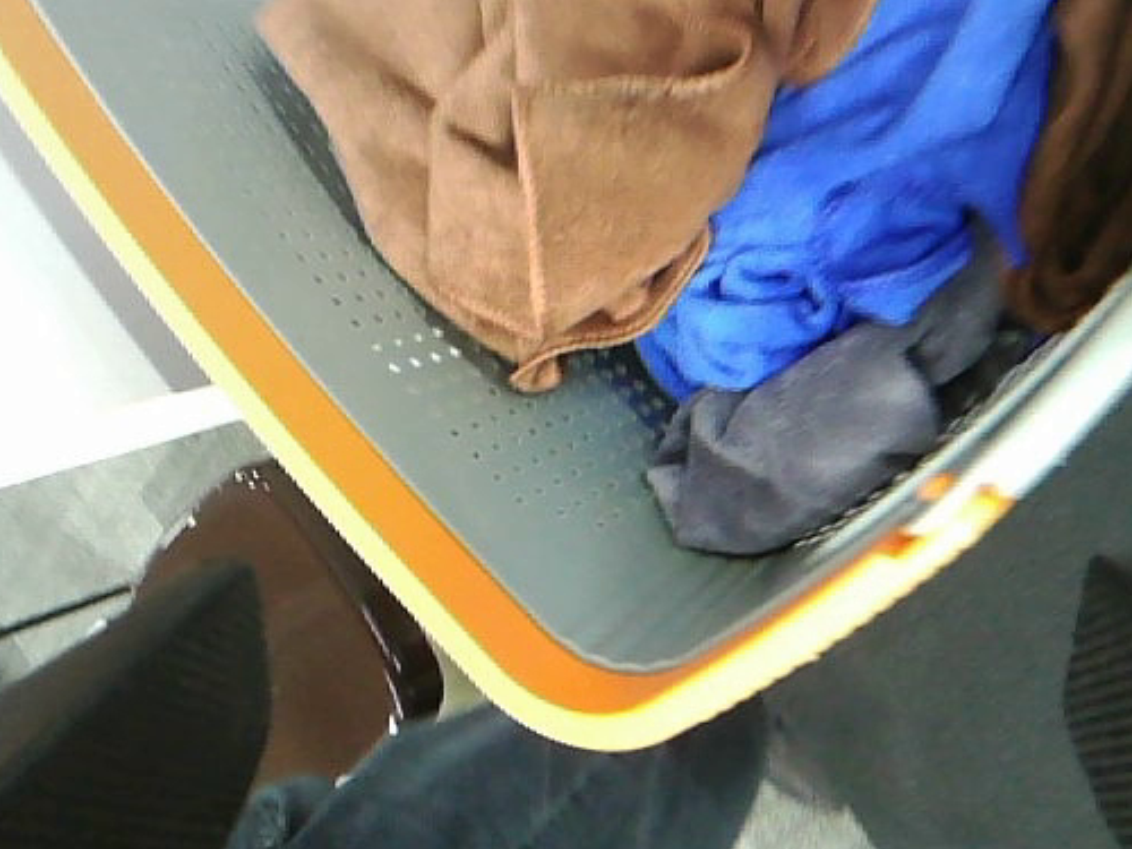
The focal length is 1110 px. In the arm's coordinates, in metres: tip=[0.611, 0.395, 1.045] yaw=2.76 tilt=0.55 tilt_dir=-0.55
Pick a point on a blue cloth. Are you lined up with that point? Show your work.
Blue cloth: at (899, 150)
Spot straight below the gripper: (1075, 283)
Error right in the image ≈ -0.047 m
Error up in the image ≈ 0.034 m
Image right, in the arm's axes = (cos(yaw), sin(yaw)) = (cos(2.76), sin(2.76)) = (-0.928, 0.372)
Image up, in the arm's axes = (-sin(yaw), cos(yaw)) = (-0.372, -0.928)
Move = error right × image right + error up × image up = -0.047 × (-0.928, 0.372) + 0.034 × (-0.372, -0.928) = (0.031, -0.049) m
Target = tip + move = (0.611, 0.395) + (0.031, -0.049) = (0.642, 0.346) m
Distance to move = √(0.031² + (-0.049)²) = 0.058 m
Lined up (within 0.02 m)? 0.058 ≥ 0.02, so no
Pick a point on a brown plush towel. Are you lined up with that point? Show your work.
Brown plush towel: at (562, 105)
Spot straight below the gripper: (1075, 283)
Error right in the image ≈ -0.132 m
Error up in the image ≈ 0.043 m
Image right, in the arm's axes = (cos(yaw), sin(yaw)) = (cos(2.76), sin(2.76)) = (-0.928, 0.372)
Image up, in the arm's axes = (-sin(yaw), cos(yaw)) = (-0.372, -0.928)
Move = error right × image right + error up × image up = -0.132 × (-0.928, 0.372) + 0.043 × (-0.372, -0.928) = (0.107, -0.089) m
Target = tip + move = (0.611, 0.395) + (0.107, -0.089) = (0.718, 0.306) m
Distance to move = √(0.107² + (-0.089)²) = 0.139 m
Lined up (within 0.02 m)? 0.139 ≥ 0.02, so no
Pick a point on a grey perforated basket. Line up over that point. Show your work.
Grey perforated basket: at (404, 510)
Spot straight below the gripper: (1075, 283)
Error right in the image ≈ -0.144 m
Error up in the image ≈ -0.061 m
Image right, in the arm's axes = (cos(yaw), sin(yaw)) = (cos(2.76), sin(2.76)) = (-0.928, 0.372)
Image up, in the arm's axes = (-sin(yaw), cos(yaw)) = (-0.372, -0.928)
Move = error right × image right + error up × image up = -0.144 × (-0.928, 0.372) + (-0.061) × (-0.372, -0.928) = (0.156, 0.003) m
Target = tip + move = (0.611, 0.395) + (0.156, 0.003) = (0.767, 0.398) m
Distance to move = √(0.156² + 0.003²) = 0.156 m
Already lined up (within 0.02 m)? 0.156 ≥ 0.02, so no
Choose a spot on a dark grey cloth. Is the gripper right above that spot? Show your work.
Dark grey cloth: at (809, 442)
Spot straight below the gripper: (1075, 283)
Error right in the image ≈ -0.063 m
Error up in the image ≈ -0.051 m
Image right, in the arm's axes = (cos(yaw), sin(yaw)) = (cos(2.76), sin(2.76)) = (-0.928, 0.372)
Image up, in the arm's axes = (-sin(yaw), cos(yaw)) = (-0.372, -0.928)
Move = error right × image right + error up × image up = -0.063 × (-0.928, 0.372) + (-0.051) × (-0.372, -0.928) = (0.077, 0.024) m
Target = tip + move = (0.611, 0.395) + (0.077, 0.024) = (0.688, 0.419) m
Distance to move = √(0.077² + 0.024²) = 0.081 m
Lined up (within 0.02 m)? 0.081 ≥ 0.02, so no
